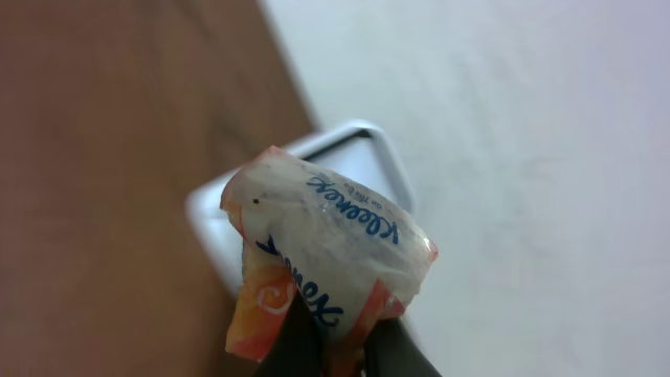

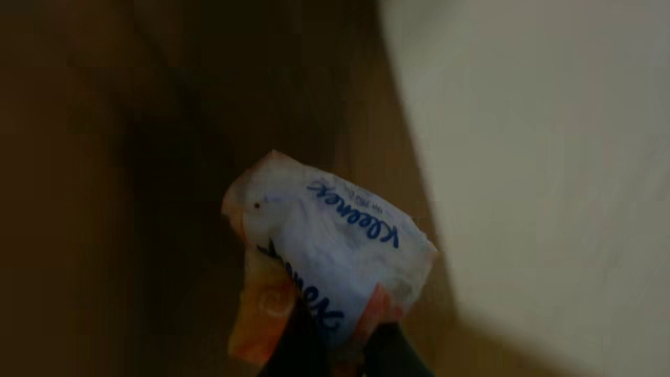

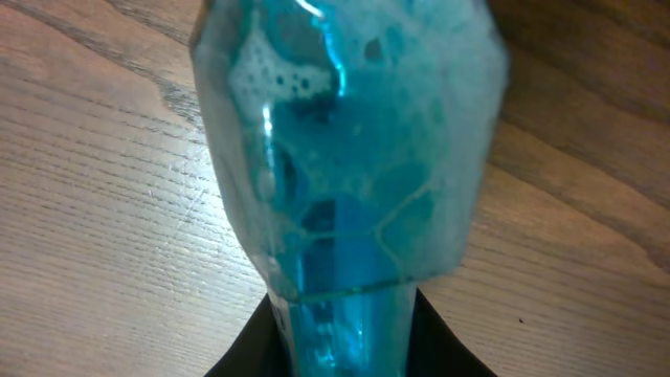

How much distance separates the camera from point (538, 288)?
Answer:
About 5.3 in.
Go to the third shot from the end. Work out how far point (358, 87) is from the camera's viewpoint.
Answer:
About 11.5 in.
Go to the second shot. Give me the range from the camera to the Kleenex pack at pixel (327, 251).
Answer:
About 2.8 in.
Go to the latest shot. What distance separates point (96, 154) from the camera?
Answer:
About 4.5 in.
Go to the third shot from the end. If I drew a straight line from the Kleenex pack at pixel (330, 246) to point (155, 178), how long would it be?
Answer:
About 7.0 in.
